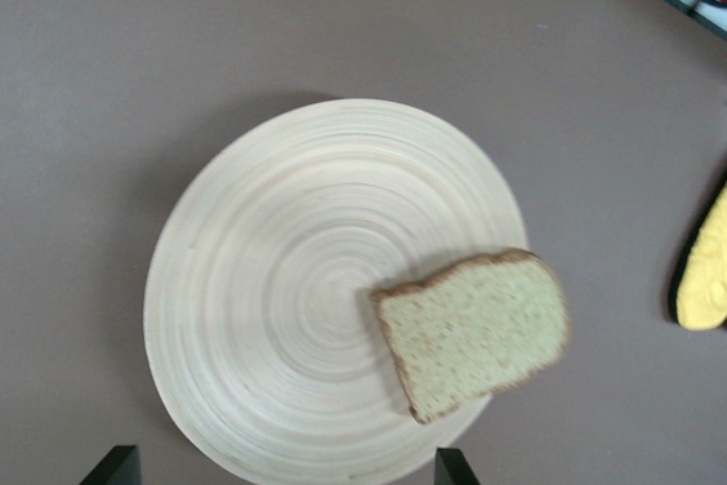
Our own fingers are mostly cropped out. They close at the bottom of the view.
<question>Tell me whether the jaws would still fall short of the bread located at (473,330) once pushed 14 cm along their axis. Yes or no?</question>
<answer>Yes.</answer>
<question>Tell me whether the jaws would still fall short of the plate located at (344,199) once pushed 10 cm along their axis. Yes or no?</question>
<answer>Yes.</answer>
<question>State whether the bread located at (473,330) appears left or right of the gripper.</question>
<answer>Right.</answer>
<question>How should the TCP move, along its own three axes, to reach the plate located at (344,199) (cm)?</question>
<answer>Right: 3.0 cm, then up: 11.0 cm, then forward: 22.1 cm.</answer>
